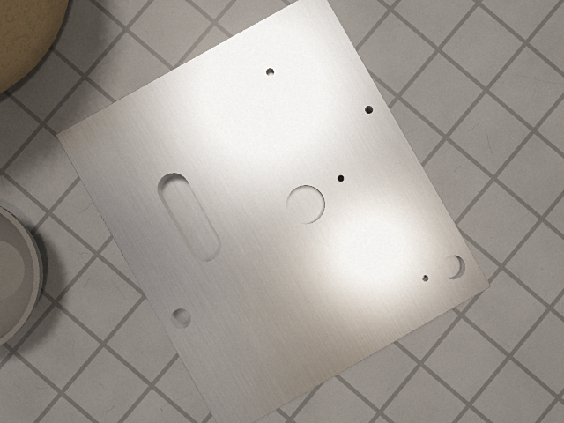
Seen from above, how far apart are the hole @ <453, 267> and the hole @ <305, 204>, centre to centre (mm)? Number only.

98

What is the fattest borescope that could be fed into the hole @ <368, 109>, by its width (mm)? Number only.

5

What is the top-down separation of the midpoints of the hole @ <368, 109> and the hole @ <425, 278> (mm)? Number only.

109

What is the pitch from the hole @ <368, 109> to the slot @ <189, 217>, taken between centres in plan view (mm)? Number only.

129

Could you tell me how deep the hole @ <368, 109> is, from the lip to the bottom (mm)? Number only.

10

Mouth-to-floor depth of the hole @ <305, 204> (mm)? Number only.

5

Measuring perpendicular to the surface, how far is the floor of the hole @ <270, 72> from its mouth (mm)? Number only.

8

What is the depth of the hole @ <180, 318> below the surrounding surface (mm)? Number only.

12

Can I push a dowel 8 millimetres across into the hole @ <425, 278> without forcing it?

No.

